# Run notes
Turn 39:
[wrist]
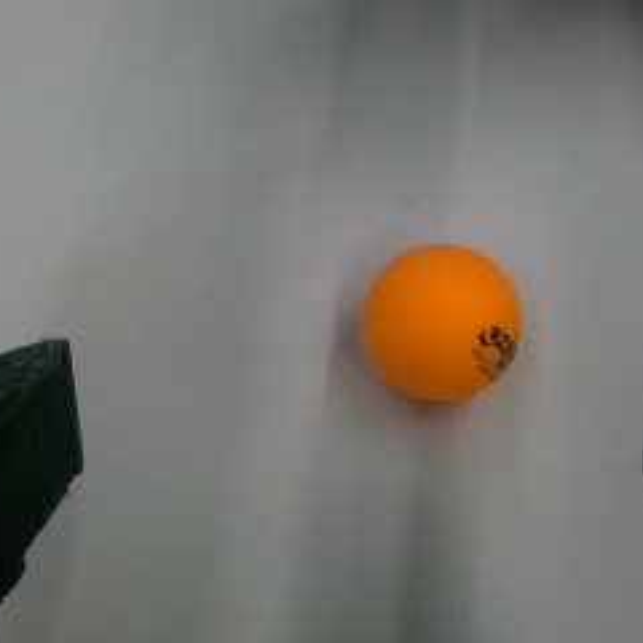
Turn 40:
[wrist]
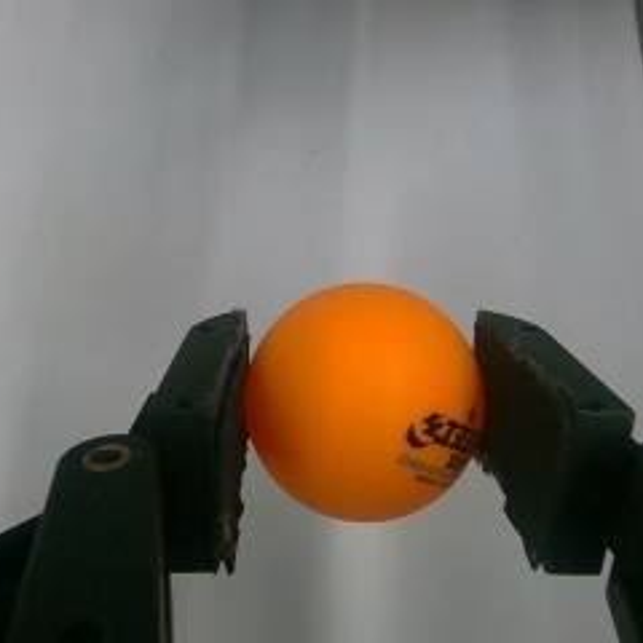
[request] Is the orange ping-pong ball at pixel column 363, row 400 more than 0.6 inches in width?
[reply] Yes.
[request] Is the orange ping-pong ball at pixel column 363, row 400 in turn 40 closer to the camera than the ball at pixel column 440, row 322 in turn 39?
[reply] Yes.
